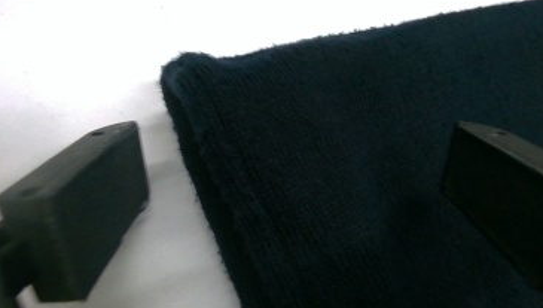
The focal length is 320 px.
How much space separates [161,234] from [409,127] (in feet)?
0.270

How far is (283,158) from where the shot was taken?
8.6 centimetres

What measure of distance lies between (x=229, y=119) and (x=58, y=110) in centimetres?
5.9

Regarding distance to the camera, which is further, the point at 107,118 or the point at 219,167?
the point at 107,118

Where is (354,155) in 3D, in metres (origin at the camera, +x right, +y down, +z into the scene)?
(0.024, 0.000, 0.094)

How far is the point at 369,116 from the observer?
9.8cm

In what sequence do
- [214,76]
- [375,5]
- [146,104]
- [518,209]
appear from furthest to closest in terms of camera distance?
[375,5]
[146,104]
[214,76]
[518,209]

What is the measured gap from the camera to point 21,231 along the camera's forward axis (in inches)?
2.27

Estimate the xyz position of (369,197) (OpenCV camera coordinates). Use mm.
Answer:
(28, 12, 93)

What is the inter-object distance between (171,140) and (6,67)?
0.058m

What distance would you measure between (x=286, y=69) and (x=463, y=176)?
0.182 ft

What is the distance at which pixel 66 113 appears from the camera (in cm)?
10.2

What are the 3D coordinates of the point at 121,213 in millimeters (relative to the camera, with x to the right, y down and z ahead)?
(-35, 14, 76)

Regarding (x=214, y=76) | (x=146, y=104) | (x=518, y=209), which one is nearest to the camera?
(x=518, y=209)

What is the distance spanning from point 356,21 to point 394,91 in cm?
5.7

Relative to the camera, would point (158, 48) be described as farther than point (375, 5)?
No

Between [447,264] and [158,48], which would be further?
[158,48]

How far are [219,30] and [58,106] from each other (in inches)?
2.45

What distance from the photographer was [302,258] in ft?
0.266

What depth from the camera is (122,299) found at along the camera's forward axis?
86 millimetres

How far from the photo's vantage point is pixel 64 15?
11.7 centimetres

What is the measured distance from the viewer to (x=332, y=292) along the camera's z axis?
0.266 ft

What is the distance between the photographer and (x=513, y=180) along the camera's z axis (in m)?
0.067
